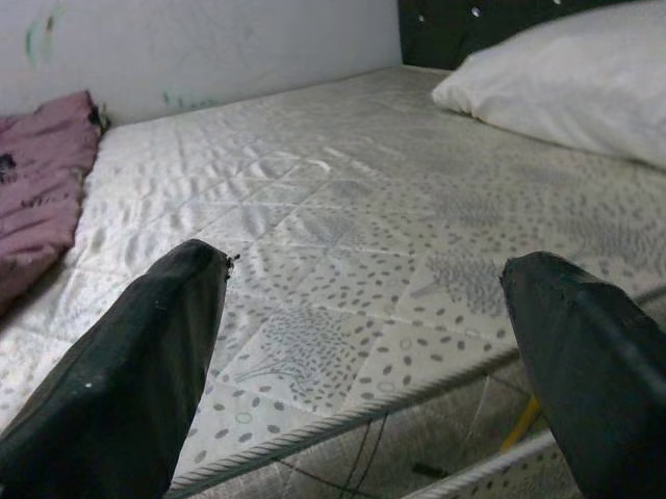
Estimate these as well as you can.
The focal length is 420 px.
- Does the spot at pixel (476, 135) lie beyond 100 centimetres of the camera?
a) Yes
b) No
- b
- So how far away from us is the spot at pixel (542, 341) in this picture?
a) 12 centimetres
b) 17 centimetres
c) 6 centimetres
d) 9 centimetres
- d
- Between the spot at pixel (63, 197) and the spot at pixel (16, 319), which is further from where the shot was taken?
a) the spot at pixel (63, 197)
b) the spot at pixel (16, 319)
- a
- In this picture, how far from the camera is the spot at pixel (596, 244)?
a) 23 centimetres
b) 40 centimetres
- b
